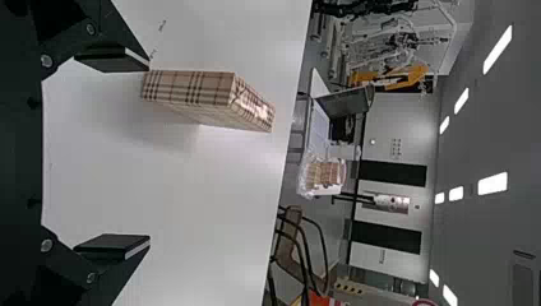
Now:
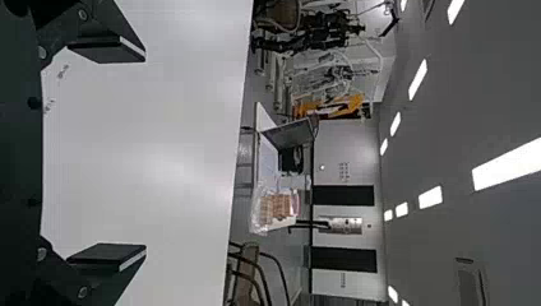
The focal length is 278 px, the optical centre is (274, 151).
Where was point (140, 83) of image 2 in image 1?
[217, 39]
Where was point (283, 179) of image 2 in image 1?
[332, 147]
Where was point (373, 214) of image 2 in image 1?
[422, 196]
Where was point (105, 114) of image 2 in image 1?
[190, 64]
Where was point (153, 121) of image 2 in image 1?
hidden
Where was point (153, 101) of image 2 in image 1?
[226, 57]
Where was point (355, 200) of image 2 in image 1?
[404, 179]
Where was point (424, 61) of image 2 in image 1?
[509, 28]
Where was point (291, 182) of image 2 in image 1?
[340, 152]
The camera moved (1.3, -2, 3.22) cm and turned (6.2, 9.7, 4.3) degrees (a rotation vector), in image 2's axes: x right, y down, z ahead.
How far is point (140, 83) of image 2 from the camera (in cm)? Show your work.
In image 1: (217, 39)
Lens distortion: small
Without the rotation = (217, 39) rotated by (-6.2, -9.7, -4.3) degrees = (161, 74)
Disparity in x = 161 - 140 = 21 px
Pixels from centre = 161 - 274 = -113 px
Depth = (focal length × move right - pixels from centre × move ahead) / disparity = (278 × 1.3 - (-113) × 3.22) / 21 = (361.4 - (-363.86)) / 21 = 725.26 / 21 = 34.5 cm
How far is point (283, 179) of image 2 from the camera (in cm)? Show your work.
In image 1: (332, 147)
Lens distortion: small
Without the rotation = (332, 147) rotated by (-6.2, -9.7, -4.3) degrees = (285, 174)
Disparity in y = 174 - 179 = -5 px, too small to triangulate
Estimated depth ≈ 165.6 cm
